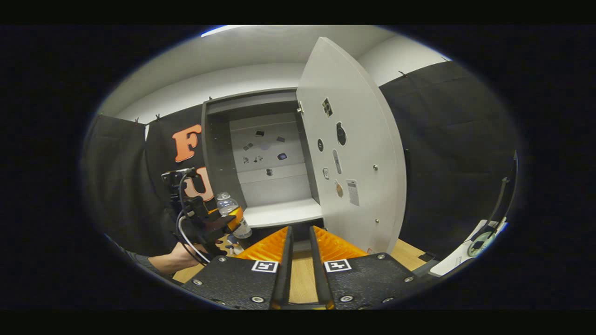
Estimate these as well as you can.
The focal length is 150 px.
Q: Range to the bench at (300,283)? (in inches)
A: 19.0 in from the camera.
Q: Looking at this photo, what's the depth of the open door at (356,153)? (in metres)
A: 0.231 m.
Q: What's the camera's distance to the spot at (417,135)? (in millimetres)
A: I'd say 827 mm.
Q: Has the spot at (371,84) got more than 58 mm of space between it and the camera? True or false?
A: true
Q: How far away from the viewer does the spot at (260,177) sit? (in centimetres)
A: Approximately 83.4 cm.
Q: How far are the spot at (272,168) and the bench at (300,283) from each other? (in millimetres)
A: Somewhere around 707 mm.
